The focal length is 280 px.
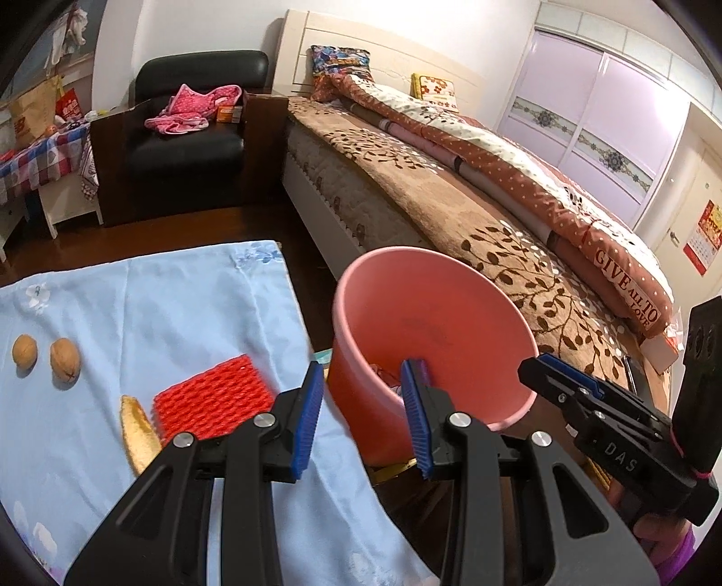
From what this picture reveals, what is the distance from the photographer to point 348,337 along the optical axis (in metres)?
0.20

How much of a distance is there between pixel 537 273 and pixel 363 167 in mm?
449

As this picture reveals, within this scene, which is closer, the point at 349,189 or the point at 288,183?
the point at 349,189

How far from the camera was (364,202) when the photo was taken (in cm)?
64.5

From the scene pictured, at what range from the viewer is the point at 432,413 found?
0.08 meters

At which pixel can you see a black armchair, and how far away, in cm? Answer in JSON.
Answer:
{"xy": [190, 135], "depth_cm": 87.1}

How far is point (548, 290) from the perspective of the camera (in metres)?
0.38

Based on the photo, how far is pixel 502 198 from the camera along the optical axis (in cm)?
56.6

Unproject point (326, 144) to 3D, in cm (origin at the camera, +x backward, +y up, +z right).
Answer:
(-74.9, 46.7, -10.7)

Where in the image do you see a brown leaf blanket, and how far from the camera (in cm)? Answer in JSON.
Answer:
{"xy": [474, 217], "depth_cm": 48.8}

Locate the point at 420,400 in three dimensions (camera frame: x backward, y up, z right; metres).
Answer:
(-0.090, -0.036, 0.020)

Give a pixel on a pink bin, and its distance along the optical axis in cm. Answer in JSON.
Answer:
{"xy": [433, 325], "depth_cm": 38.3}

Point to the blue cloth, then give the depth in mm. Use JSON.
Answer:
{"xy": [136, 325], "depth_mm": 192}

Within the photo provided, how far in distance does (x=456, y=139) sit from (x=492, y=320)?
57.0 cm

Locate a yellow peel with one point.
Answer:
[138, 433]

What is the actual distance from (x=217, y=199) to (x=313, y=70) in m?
0.98

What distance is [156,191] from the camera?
0.90 m

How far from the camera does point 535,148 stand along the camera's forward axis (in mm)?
2030

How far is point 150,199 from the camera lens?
0.91 m

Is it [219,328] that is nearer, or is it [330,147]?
[219,328]

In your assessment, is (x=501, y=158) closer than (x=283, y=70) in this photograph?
Yes

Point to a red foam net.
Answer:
(212, 397)

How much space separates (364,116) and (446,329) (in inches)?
40.13
